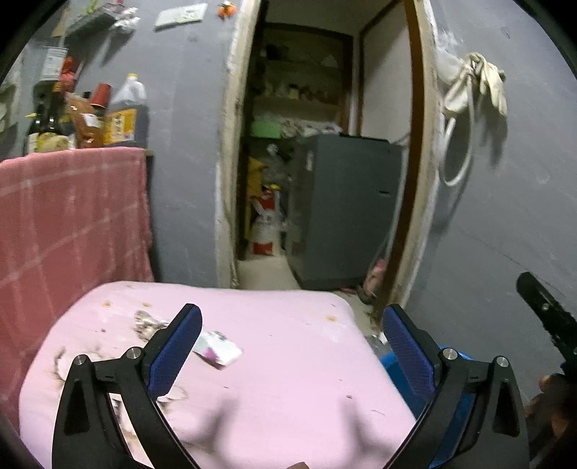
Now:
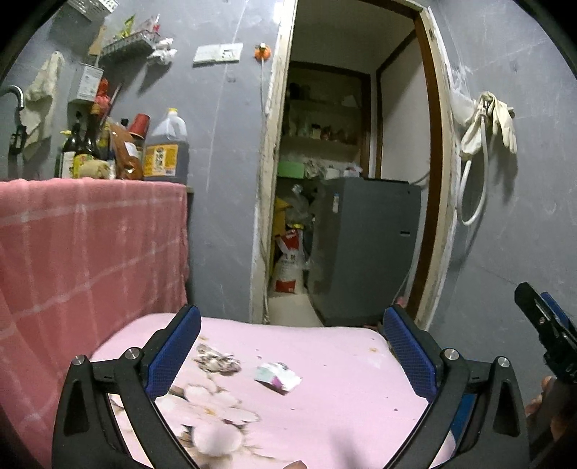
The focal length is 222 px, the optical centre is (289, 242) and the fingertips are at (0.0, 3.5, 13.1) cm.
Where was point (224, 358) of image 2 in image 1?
[160, 325]
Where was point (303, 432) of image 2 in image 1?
[232, 416]
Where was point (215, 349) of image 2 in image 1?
[154, 316]
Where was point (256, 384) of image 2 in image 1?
[193, 356]
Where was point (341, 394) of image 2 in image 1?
[285, 372]
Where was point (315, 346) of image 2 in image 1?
[263, 312]
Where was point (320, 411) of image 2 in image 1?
[257, 392]
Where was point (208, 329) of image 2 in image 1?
[153, 295]
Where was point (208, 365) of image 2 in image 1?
[145, 333]
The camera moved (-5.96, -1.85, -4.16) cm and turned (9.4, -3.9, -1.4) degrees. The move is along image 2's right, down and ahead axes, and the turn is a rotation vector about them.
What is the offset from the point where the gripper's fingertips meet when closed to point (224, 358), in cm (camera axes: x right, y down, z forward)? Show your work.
In image 1: (160, 325)
Lens distortion: too large to triangulate
Depth ≈ 25.7 cm
Right of the camera ≈ -8.7 cm
Down from the camera ≈ 15.3 cm
From the fingertips = (right, down, depth) − fingertips = (-8.7, 15.3, 25.7) − (0.0, 3.5, 13.1) = (-8.7, 11.8, 12.6) cm
Between the fingers? no
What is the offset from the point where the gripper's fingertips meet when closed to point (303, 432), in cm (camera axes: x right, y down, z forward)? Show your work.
In image 1: (232, 416)
Lens distortion: too large to triangulate
Depth ≈ 16.3 cm
Right of the camera ≈ 1.4 cm
Down from the camera ≈ 19.2 cm
From the fingertips = (right, down, depth) − fingertips = (1.4, 19.2, 16.3) − (0.0, 3.5, 13.1) = (1.4, 15.7, 3.2) cm
Between the fingers? no
